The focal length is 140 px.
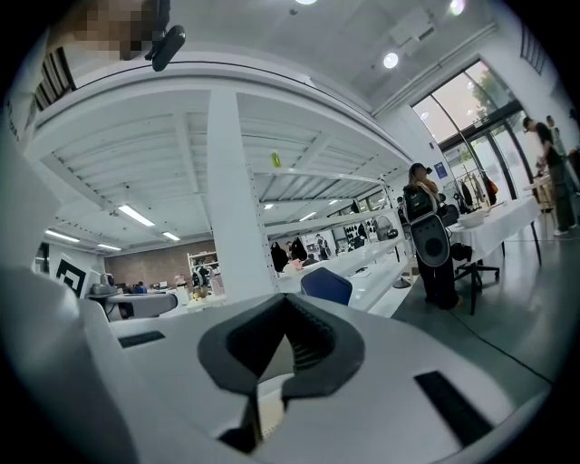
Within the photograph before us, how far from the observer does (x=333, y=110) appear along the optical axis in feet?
4.809

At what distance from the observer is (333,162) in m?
2.828

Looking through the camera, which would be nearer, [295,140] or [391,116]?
[295,140]

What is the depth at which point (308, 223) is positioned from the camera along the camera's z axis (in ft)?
3.007

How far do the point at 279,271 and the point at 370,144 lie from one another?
8.165 feet

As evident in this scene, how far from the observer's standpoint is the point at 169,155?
55.40 inches

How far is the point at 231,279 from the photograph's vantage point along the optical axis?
0.541 m

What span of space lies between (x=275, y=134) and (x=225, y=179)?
1535mm

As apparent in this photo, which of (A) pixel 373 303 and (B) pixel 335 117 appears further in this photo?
(B) pixel 335 117

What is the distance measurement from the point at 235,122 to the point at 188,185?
6.871ft

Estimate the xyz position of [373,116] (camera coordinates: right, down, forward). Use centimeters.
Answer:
(304.9, -399.1, 360.8)

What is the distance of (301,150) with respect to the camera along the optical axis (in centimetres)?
221.3

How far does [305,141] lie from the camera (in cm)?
200.4

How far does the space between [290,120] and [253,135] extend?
611 millimetres

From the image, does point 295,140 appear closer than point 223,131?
No

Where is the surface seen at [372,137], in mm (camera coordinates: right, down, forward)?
(1428, -1535, 1852)

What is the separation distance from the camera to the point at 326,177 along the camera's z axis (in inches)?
44.88
